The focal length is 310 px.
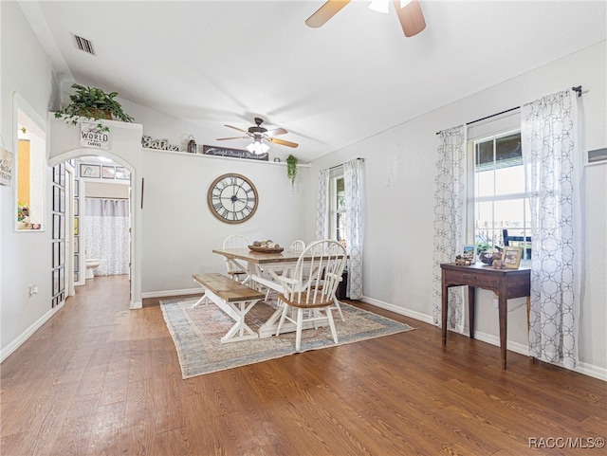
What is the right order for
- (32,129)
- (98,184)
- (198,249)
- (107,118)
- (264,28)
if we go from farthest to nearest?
(98,184) → (198,249) → (107,118) → (32,129) → (264,28)

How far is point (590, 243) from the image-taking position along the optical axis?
7.80 feet

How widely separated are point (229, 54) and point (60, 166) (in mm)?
3043

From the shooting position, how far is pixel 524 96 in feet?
9.16

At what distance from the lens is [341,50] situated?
2934mm

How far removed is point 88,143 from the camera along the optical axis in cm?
415

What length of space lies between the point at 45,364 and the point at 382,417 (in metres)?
2.61

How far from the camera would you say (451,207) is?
132 inches

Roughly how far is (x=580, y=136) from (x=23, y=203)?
17.7 ft

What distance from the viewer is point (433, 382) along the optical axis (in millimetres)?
2238

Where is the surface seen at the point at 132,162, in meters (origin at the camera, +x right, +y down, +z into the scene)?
(-2.39, -0.91, 4.40)

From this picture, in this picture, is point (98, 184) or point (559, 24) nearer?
point (559, 24)

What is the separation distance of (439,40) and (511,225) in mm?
1789

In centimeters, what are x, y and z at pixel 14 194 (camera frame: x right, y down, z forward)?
(-271, -31, 296)

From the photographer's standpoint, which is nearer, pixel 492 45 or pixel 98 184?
pixel 492 45

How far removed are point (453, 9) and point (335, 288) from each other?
241 centimetres

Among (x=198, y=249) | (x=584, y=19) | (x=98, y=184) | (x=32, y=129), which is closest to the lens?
(x=584, y=19)

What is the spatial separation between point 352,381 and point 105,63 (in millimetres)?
4679

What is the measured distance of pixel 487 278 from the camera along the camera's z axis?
8.43 ft

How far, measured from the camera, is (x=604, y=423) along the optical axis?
1.75 meters

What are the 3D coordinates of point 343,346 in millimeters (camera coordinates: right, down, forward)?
(374, 1101, 2926)

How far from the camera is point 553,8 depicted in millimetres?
2137
